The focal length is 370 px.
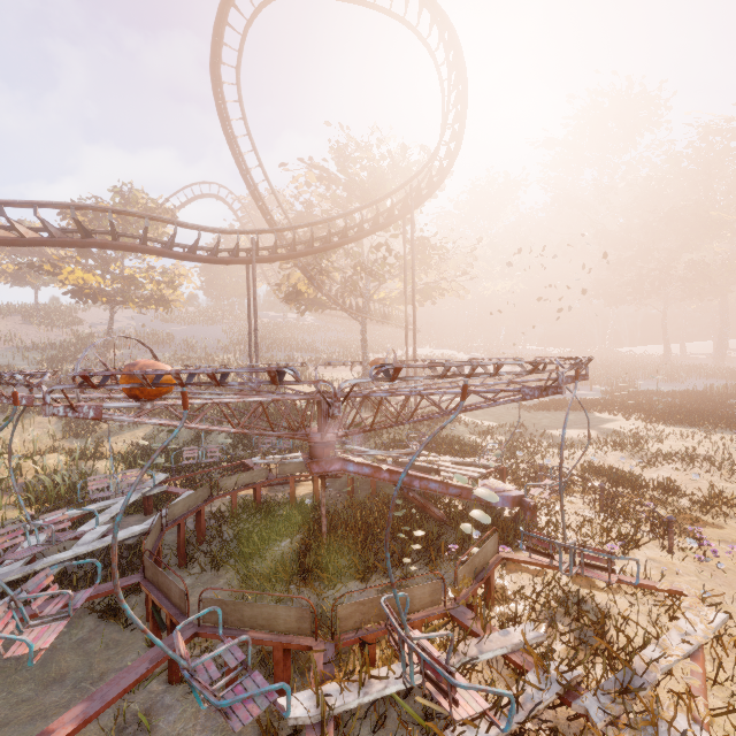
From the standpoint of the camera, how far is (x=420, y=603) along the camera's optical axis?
489cm

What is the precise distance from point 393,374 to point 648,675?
4.23 m

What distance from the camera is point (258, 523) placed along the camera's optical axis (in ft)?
30.6

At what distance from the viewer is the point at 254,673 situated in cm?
327

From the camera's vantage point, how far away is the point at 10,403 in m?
4.86

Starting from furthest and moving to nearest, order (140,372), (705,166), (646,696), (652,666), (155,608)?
1. (705,166)
2. (155,608)
3. (646,696)
4. (652,666)
5. (140,372)

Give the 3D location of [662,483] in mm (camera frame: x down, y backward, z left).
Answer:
(3379, -10758, -8623)

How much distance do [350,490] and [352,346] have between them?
43.0 meters

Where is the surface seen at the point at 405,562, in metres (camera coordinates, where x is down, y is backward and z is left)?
(3.81, -7.19, -0.73)

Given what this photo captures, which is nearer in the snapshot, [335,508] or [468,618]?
[468,618]

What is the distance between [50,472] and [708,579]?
19051mm

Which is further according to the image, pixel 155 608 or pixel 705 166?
pixel 705 166

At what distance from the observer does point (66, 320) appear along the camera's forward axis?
1950 inches

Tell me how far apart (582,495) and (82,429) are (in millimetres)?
24048

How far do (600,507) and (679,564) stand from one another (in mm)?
2405

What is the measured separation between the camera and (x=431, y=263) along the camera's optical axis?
28984 mm

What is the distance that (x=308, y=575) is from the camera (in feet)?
22.3

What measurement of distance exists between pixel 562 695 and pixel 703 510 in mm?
9015

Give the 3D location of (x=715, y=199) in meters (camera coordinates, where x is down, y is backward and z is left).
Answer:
(-21.35, -46.62, -44.08)

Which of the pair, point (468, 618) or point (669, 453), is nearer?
point (468, 618)

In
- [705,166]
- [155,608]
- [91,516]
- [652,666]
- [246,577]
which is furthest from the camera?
[705,166]

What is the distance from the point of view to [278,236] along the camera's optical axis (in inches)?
974

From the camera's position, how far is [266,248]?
18031mm
